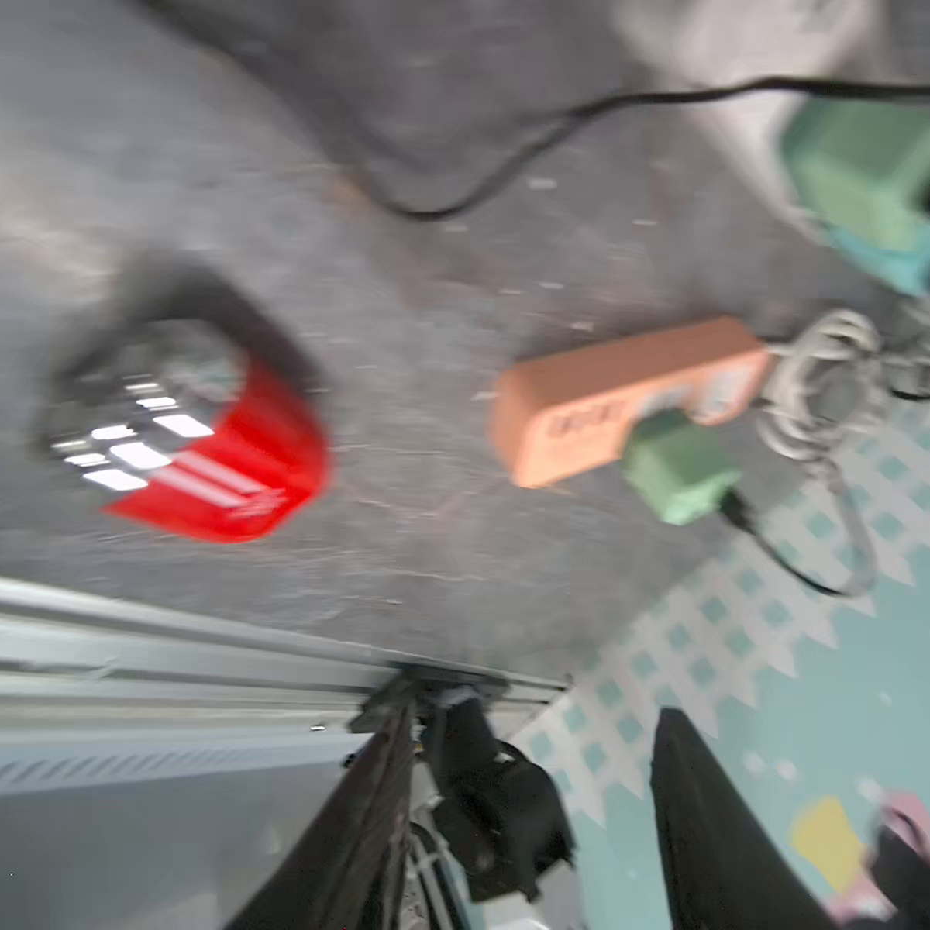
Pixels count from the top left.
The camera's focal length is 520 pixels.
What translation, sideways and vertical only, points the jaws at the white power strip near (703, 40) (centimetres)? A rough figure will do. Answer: right by 5 centimetres and up by 12 centimetres
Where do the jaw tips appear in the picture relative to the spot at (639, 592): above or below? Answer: below
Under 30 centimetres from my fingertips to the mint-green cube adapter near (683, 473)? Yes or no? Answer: yes
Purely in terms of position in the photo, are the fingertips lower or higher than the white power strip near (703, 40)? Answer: lower
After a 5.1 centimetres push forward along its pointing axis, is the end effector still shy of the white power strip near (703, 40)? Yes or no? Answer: yes
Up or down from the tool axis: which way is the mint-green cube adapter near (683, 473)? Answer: down
